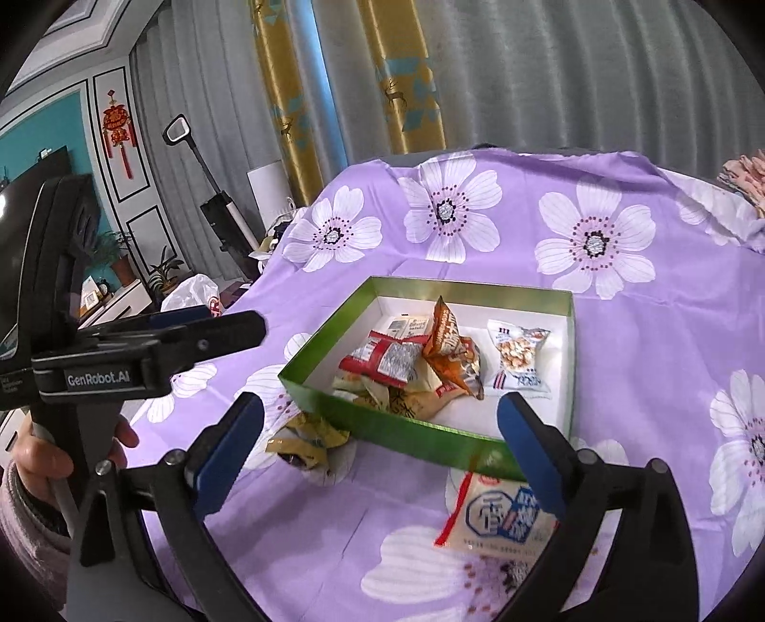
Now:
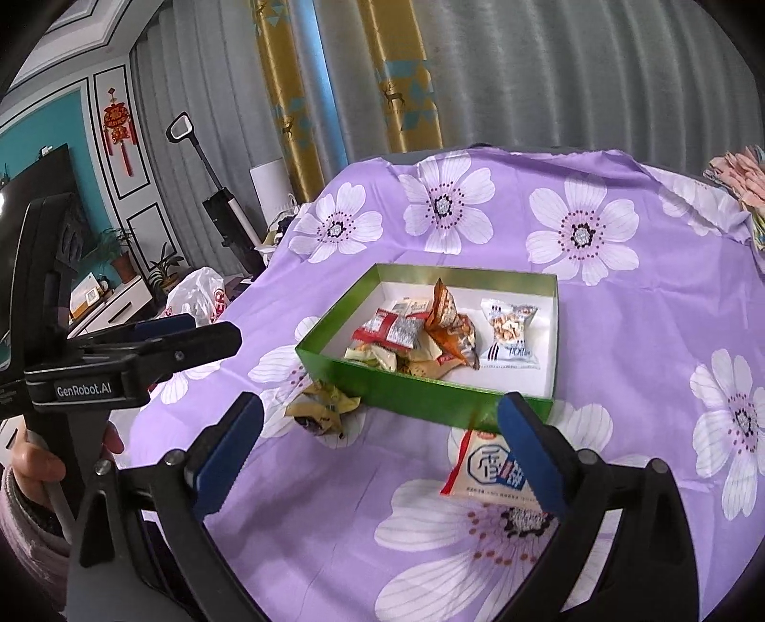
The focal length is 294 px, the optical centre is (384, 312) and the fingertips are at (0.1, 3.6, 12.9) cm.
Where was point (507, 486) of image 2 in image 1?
[509, 539]
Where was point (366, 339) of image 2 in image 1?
[355, 370]
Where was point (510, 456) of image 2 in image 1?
[514, 503]
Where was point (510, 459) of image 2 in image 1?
[514, 509]
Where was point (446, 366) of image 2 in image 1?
[446, 397]
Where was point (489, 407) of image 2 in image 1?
[493, 450]
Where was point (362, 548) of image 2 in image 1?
[347, 595]
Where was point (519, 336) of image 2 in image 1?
[529, 363]
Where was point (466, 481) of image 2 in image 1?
[464, 532]
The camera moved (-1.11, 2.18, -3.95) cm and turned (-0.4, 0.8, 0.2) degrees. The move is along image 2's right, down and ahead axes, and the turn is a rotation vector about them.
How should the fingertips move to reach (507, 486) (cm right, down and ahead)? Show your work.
Same point in image 1: (509, 539)
Lens distortion: too large to triangulate
Estimated depth: about 19.5 cm
Right of the camera: about 10.1 cm
Down from the camera: about 14.3 cm
From the fingertips = (right, down, depth) - fingertips = (10.1, 14.3, 19.5) - (0.1, 3.6, 12.9) = (10.0, 10.7, 6.6) cm
Is that point where the fingertips would close? no
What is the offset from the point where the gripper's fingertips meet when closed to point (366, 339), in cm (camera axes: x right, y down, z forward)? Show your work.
Same point in image 1: (355, 370)
Lens distortion: small
Corrected for the turn = (355, 370) rotated by (0.4, -0.8, -0.2) degrees = (351, 368)
Shift in y = 368 - 339 = 29 px
Pixels from centre = 368 - 312 = 56 px
Depth = (focal length * move down - pixels from centre * move ahead) / shift = (294 * 2.18 - 56 * (-3.95)) / 29 = (640.92 - (-221.2)) / 29 = 862.12 / 29 = 29.7 cm
Right of the camera = (x - centre x) * depth / focal length = (366 - 384) * 29.7 / 294 = -1.8 cm
Down from the camera = (y - centre y) * depth / focal length = (339 - 312) * 29.7 / 294 = 2.7 cm
From the fingertips = (right, down, depth) - fingertips = (-1.8, 2.7, 29.7) - (0.1, 3.6, 12.9) = (-1.9, -0.9, 16.8) cm
Is that point where the fingertips would close? no
